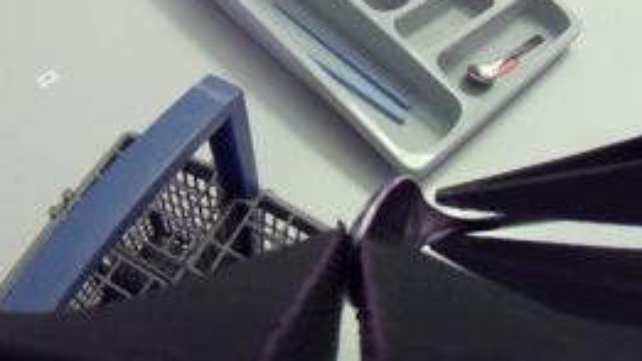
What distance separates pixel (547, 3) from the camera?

roughly 530 mm

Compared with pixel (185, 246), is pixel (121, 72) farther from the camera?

yes

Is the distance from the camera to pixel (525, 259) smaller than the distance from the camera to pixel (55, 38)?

yes

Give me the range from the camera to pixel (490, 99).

roughly 449 mm

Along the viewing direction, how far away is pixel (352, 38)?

roughly 497 mm

